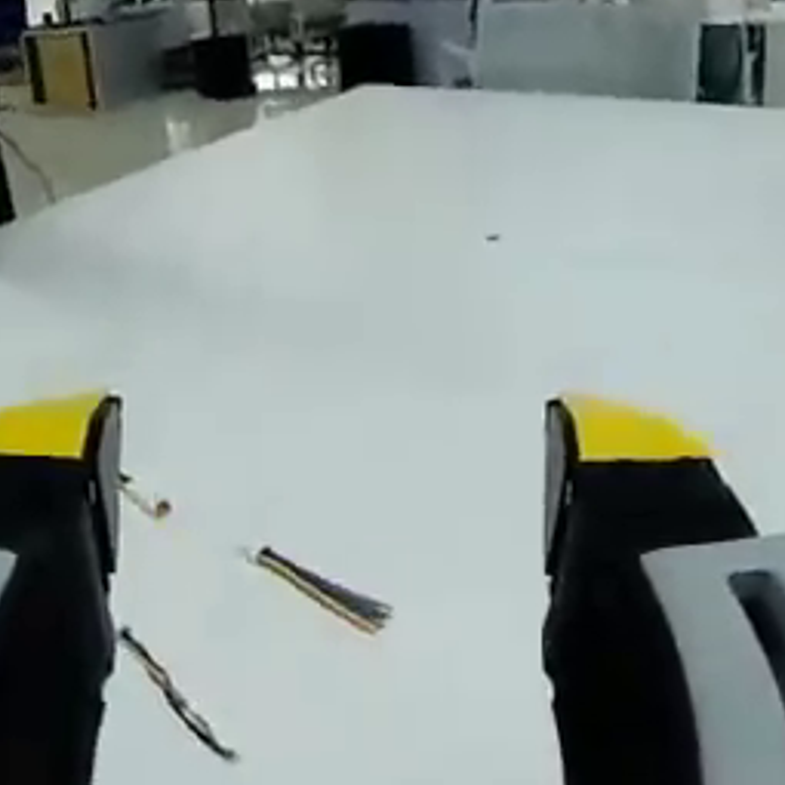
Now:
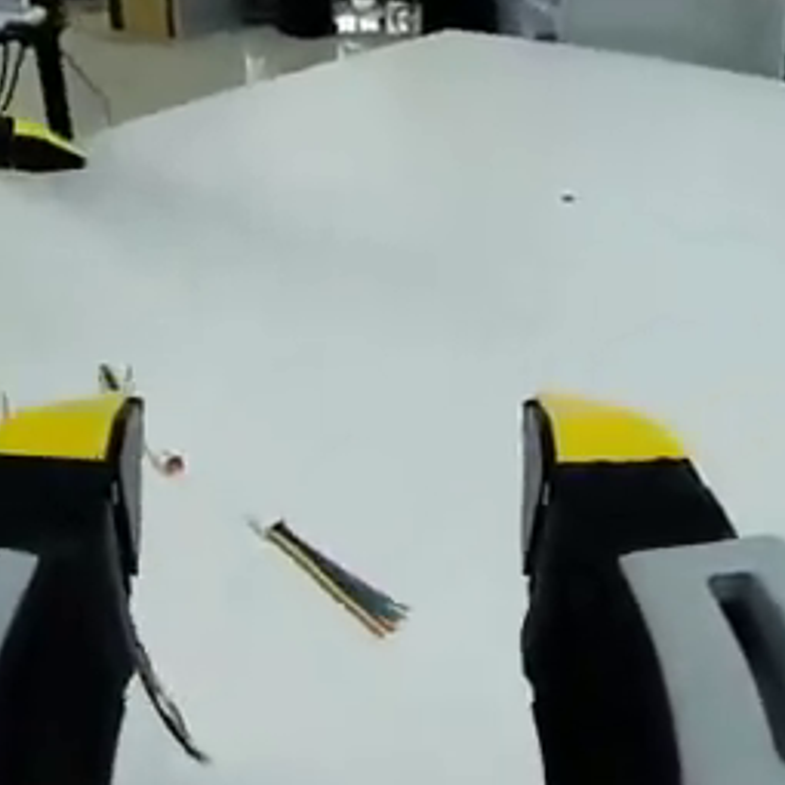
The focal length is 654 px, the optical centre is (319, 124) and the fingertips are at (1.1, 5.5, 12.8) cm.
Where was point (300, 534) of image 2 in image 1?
[285, 556]
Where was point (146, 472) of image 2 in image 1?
[132, 508]
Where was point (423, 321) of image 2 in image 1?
[372, 361]
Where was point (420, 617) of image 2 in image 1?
[403, 615]
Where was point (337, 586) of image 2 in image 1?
[325, 595]
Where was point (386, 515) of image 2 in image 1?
[361, 532]
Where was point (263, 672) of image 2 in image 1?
[272, 677]
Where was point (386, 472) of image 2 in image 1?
[355, 495]
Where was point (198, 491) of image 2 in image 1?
[188, 530]
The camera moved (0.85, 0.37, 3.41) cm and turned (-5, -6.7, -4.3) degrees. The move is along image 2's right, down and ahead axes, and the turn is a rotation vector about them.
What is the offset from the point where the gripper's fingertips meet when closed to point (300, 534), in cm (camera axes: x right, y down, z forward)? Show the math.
In image 1: (285, 556)
Lens distortion: too large to triangulate
Depth ≈ 22.7 cm
Right of the camera ≈ -0.8 cm
Down from the camera ≈ 16.6 cm
From the fingertips = (right, down, depth) - fingertips = (-0.8, 16.6, 22.7) - (1.1, 5.5, 12.8) = (-1.9, 11.1, 9.9) cm
Is that point where the fingertips would close? no
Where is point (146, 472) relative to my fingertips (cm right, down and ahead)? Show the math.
In image 1: (132, 508)
Lens distortion: too large to triangulate
Depth ≈ 25.9 cm
Right of the camera ≈ -7.9 cm
Down from the camera ≈ 15.8 cm
From the fingertips = (right, down, depth) - fingertips = (-7.9, 15.8, 25.9) - (1.1, 5.5, 12.8) = (-9.0, 10.3, 13.1) cm
Is that point where the fingertips would close? no
